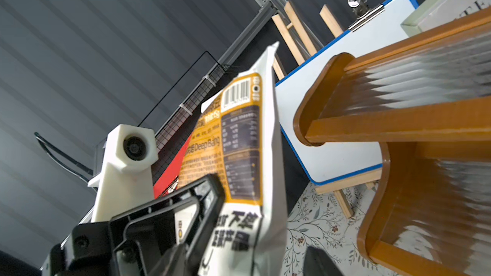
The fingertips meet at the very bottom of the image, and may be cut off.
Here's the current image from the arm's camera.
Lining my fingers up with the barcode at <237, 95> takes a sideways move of 0.5cm left.
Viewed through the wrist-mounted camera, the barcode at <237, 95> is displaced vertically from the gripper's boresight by 4.6cm up.
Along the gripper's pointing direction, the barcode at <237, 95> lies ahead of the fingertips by 3.9cm.
